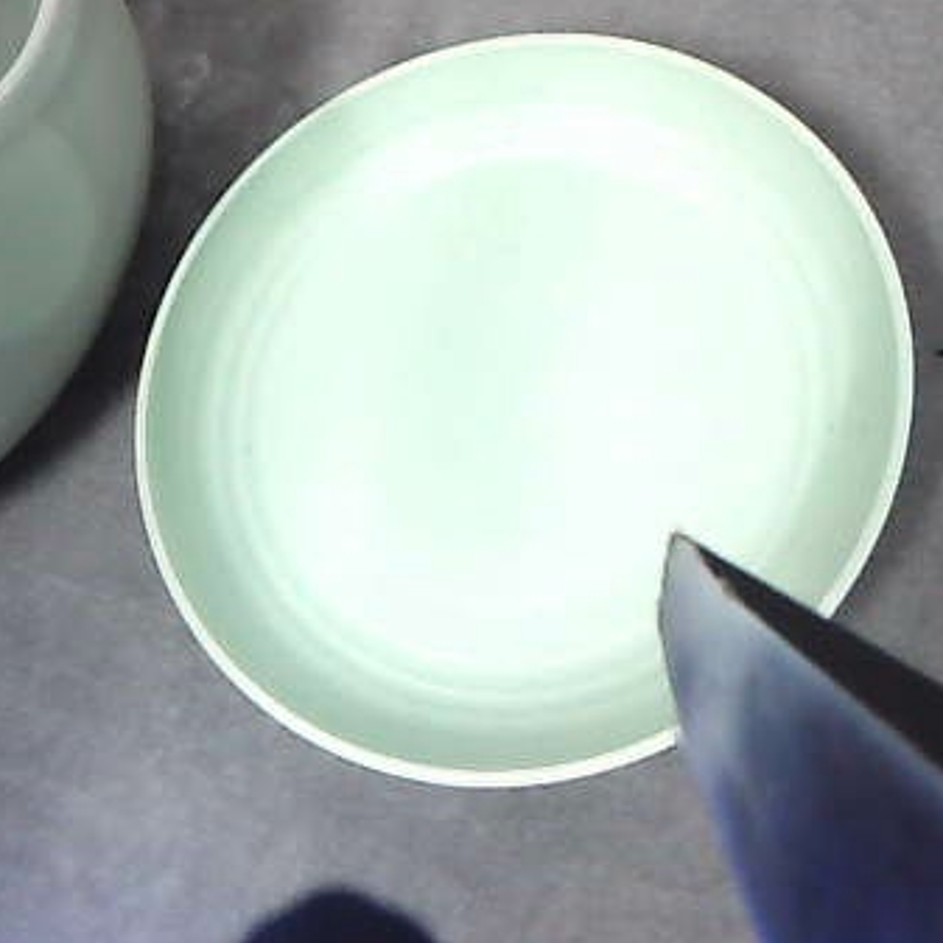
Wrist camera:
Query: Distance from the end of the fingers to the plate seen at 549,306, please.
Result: 222 mm
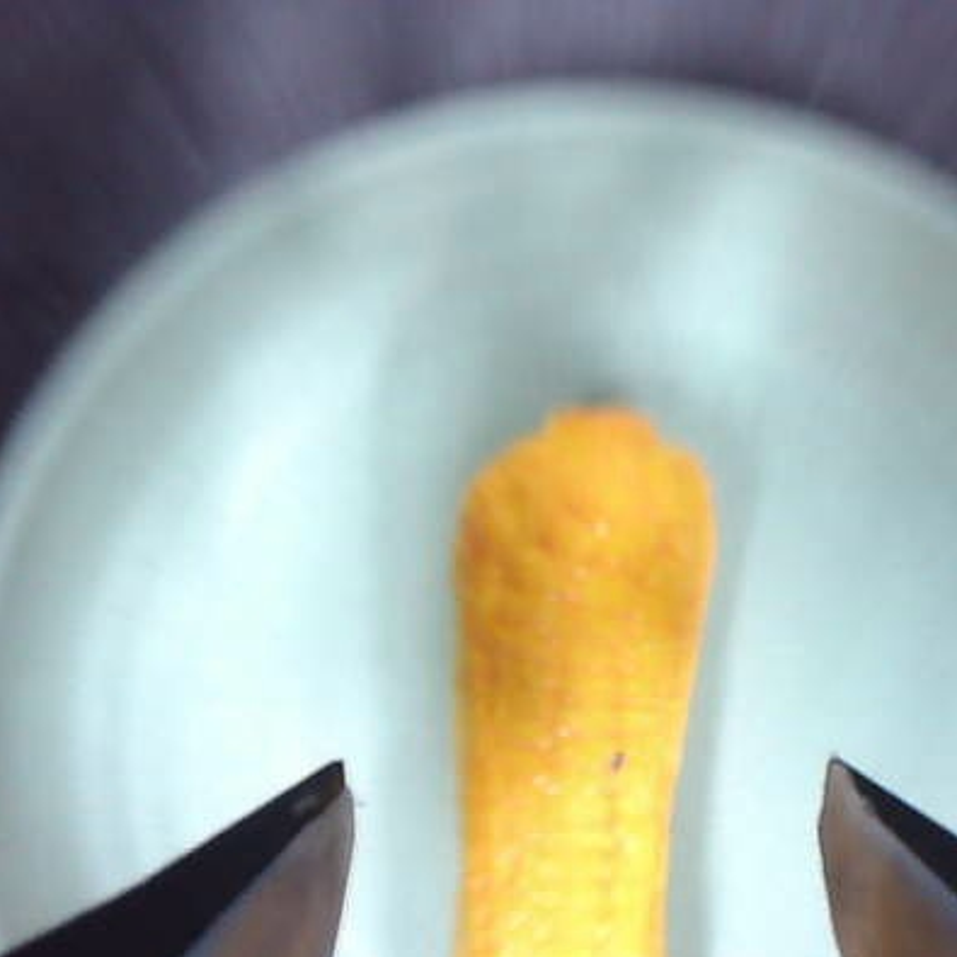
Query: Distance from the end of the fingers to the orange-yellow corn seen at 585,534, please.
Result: 36 mm
